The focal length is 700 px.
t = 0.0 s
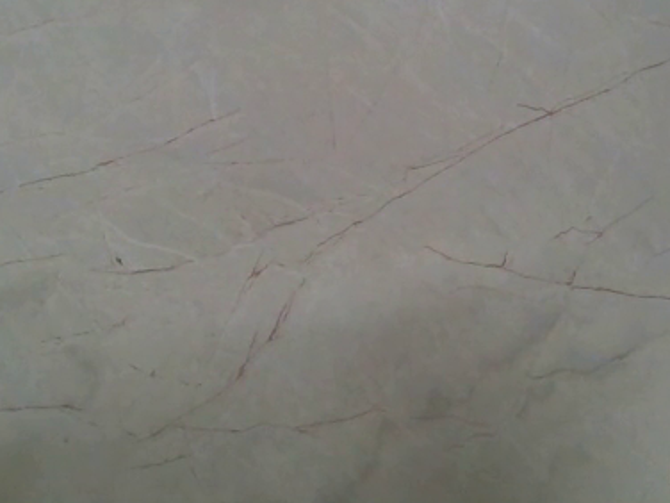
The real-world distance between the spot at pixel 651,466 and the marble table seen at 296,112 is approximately 97 millimetres.
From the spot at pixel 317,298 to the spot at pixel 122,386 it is 38 millimetres.
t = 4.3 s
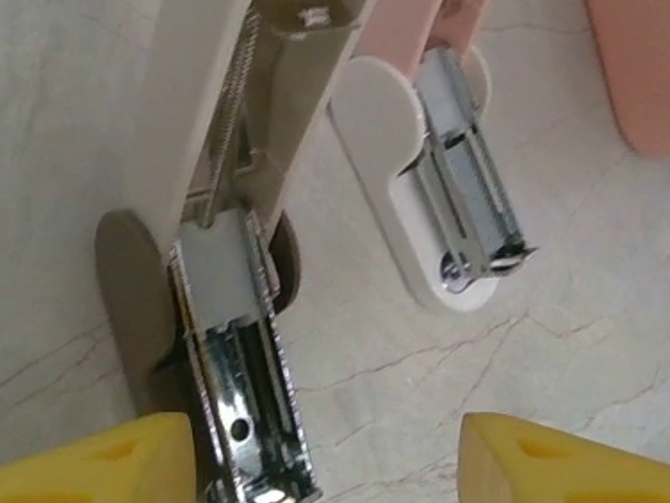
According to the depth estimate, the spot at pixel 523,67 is 206 millimetres from the camera.
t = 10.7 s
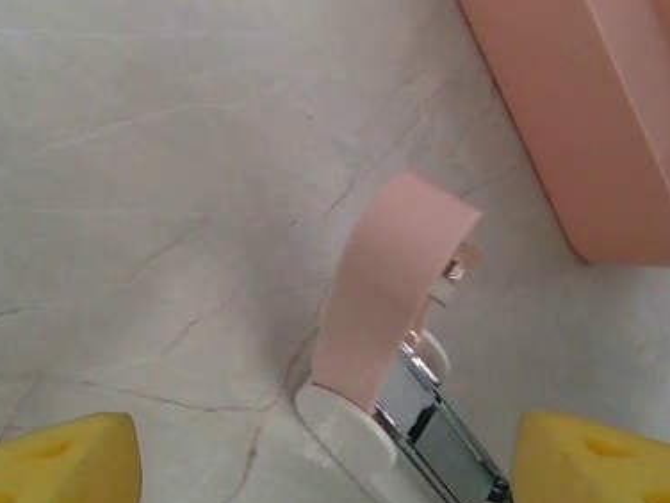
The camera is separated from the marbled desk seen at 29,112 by 140 millimetres.
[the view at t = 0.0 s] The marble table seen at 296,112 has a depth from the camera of 144 millimetres.
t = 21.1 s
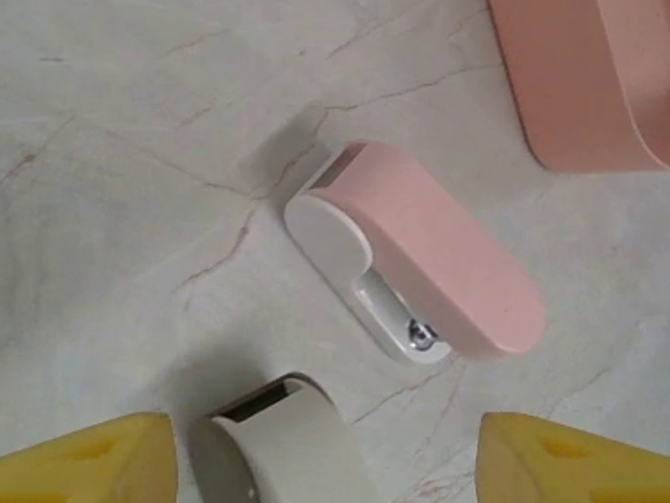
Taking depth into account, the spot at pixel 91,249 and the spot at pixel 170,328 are 26 millimetres apart.
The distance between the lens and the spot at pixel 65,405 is 150 millimetres.
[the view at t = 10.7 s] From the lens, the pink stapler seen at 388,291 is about 114 millimetres away.
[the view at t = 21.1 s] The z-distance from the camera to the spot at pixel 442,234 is 169 millimetres.
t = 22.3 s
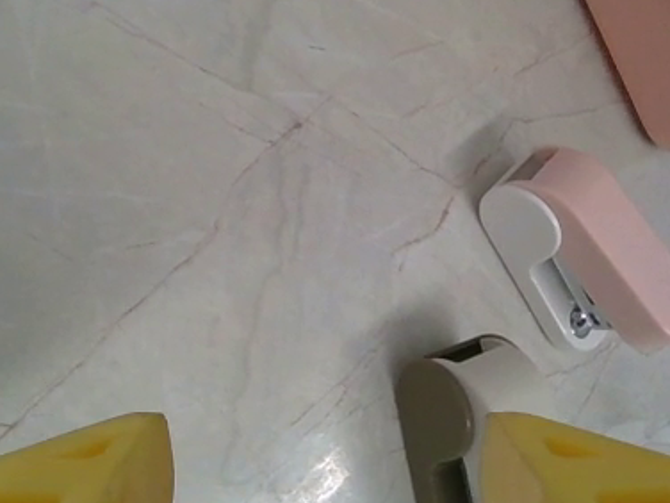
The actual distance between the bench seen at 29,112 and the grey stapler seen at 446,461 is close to 128 millimetres.
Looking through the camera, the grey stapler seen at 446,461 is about 180 millimetres away.
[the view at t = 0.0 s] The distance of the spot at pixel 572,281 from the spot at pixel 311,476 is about 65 millimetres.
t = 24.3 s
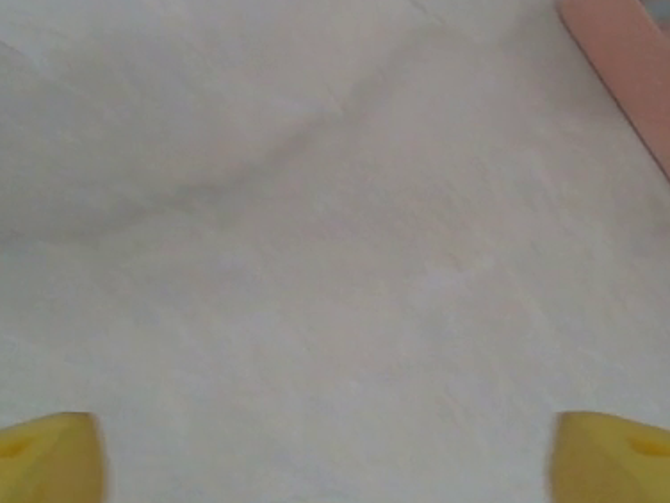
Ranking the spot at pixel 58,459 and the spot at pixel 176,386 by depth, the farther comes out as the spot at pixel 176,386.
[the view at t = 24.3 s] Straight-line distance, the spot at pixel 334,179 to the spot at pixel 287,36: 61 millimetres.
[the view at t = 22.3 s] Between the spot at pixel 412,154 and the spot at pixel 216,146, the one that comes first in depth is the spot at pixel 216,146.
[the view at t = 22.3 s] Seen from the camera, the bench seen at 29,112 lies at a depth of 145 millimetres.
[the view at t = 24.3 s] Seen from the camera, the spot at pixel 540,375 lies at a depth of 269 millimetres.
